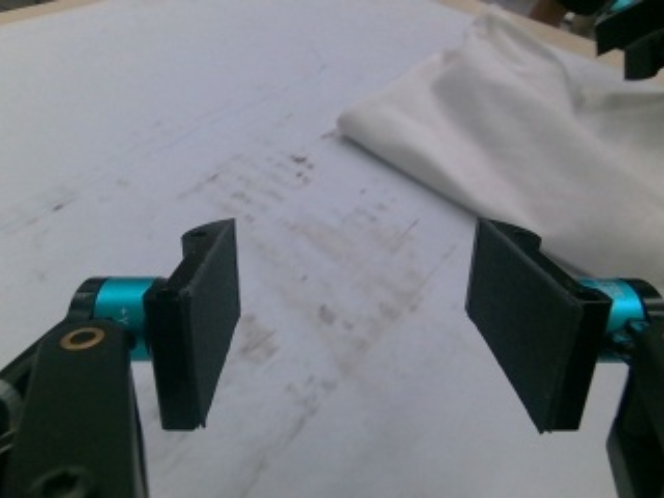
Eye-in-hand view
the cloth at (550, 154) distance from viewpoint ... 25.0 cm
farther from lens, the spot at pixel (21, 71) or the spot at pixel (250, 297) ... the spot at pixel (21, 71)
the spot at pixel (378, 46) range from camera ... 39.1 cm
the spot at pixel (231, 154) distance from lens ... 25.6 cm
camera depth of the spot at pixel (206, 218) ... 21.7 cm
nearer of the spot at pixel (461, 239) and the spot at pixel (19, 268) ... the spot at pixel (19, 268)
